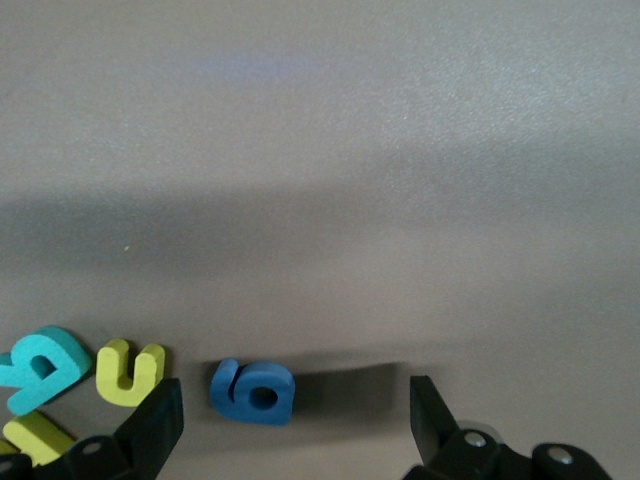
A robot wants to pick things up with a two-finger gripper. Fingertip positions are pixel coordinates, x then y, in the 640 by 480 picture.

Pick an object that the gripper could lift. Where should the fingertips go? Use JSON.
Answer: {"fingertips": [[246, 436], [262, 336]]}

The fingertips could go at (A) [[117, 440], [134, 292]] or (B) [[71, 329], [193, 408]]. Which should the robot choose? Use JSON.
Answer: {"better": "A", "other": "blocked"}

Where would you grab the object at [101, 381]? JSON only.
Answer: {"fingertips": [[123, 410], [134, 326]]}

